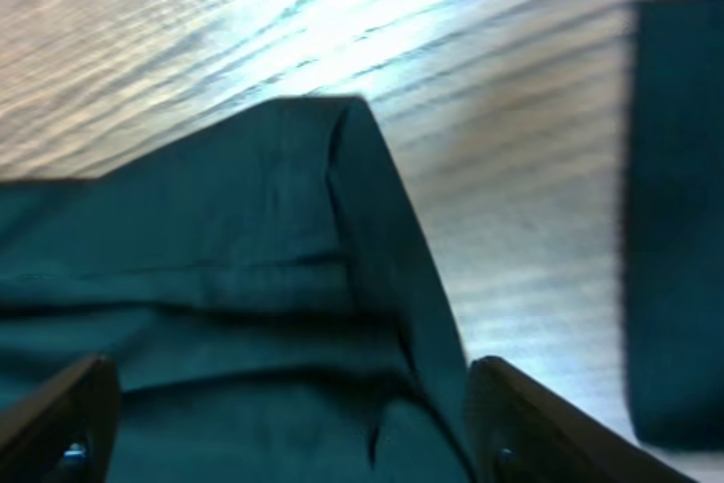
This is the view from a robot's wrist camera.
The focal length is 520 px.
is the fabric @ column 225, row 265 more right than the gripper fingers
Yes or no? no
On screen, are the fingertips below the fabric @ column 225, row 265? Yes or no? yes
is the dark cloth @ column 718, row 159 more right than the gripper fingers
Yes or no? yes
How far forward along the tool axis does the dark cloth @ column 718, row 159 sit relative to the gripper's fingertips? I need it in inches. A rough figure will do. roughly 3 in
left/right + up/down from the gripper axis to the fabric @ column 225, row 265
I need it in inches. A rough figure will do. left: 1 in / down: 2 in
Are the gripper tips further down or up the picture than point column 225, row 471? up
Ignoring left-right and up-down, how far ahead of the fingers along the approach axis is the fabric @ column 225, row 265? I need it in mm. roughly 113 mm
